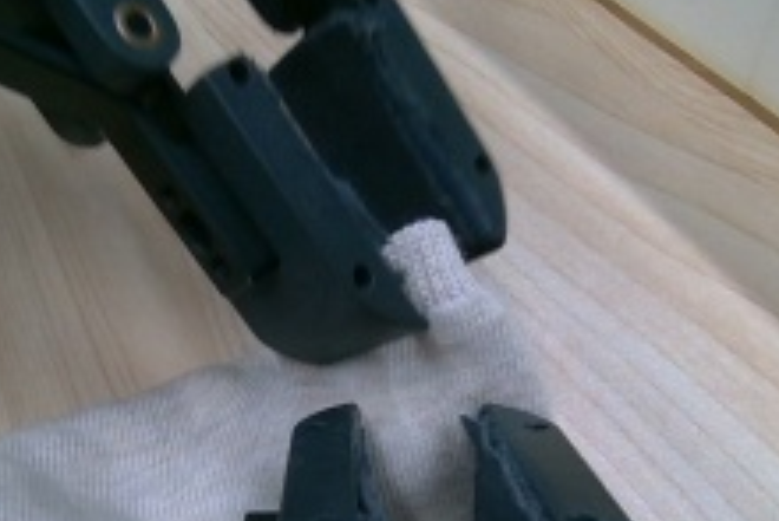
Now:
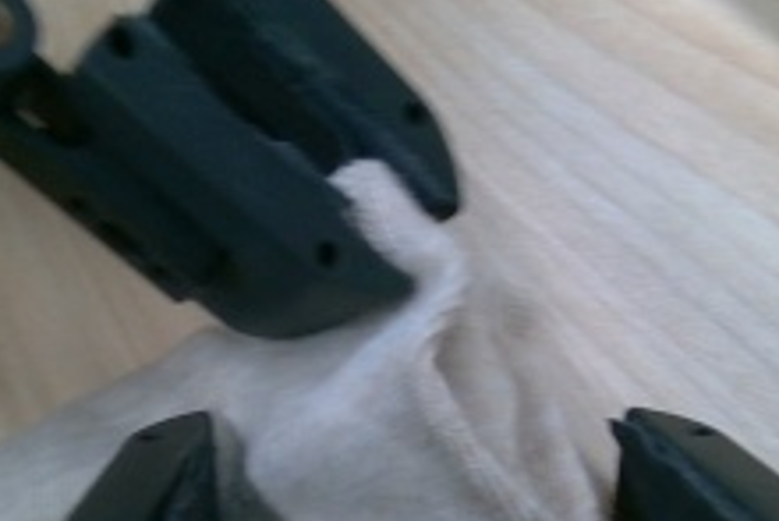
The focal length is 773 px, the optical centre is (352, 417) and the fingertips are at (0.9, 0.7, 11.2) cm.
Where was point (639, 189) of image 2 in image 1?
[555, 311]
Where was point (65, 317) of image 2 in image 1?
[46, 339]
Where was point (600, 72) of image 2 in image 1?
[533, 222]
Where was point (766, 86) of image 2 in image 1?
[658, 253]
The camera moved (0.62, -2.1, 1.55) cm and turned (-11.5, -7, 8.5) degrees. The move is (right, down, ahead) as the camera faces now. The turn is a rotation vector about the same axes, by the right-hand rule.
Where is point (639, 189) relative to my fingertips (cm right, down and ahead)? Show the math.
Same point in image 1: (555, 311)
Lens distortion: small
Corrected for the turn = (555, 311) rotated by (11.5, 7, -8.5) degrees = (642, 99)
Shift in y = 99 - 189 = -90 px
Pixels from centre = 99 - 417 = -318 px
Depth = (focal length * move down - pixels from centre * move ahead) / shift = (773 * (-2.1) - (-318) * 1.55) / (-90) = (-1623.3 - (-492.9)) / (-90) = -1130.4 / (-90) = 12.6 cm
Right of the camera = (x - centre x) * depth / focal length = (639 - 352) * 12.6 / 773 = 4.7 cm
Down from the camera = (y - centre y) * depth / focal length = (189 - 417) * 12.6 / 773 = -3.7 cm
Offset = (right, down, depth) - fingertips = (4.7, -3.7, 12.6) - (0.9, 0.7, 11.2) = (3.8, -4.4, 1.4) cm
Between the fingers? no
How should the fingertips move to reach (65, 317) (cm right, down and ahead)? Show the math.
Same point in image 1: (46, 339)
Lens distortion: small
Corrected for the turn = (46, 339) rotated by (11.5, 7, -8.5) degrees = (123, 224)
Shift in y = 224 - 317 = -93 px
Pixels from centre = 224 - 417 = -193 px
Depth = (focal length * move down - pixels from centre * move ahead) / shift = (773 * (-2.1) - (-193) * 1.55) / (-93) = (-1623.3 - (-299.15)) / (-93) = -1324.15 / (-93) = 14.2 cm
Right of the camera = (x - centre x) * depth / focal length = (65 - 352) * 14.2 / 773 = -5.3 cm
Down from the camera = (y - centre y) * depth / focal length = (317 - 417) * 14.2 / 773 = -1.8 cm
Offset = (right, down, depth) - fingertips = (-5.3, -1.8, 14.2) - (0.9, 0.7, 11.2) = (-6.2, -2.5, 3.0) cm
Between the fingers? no
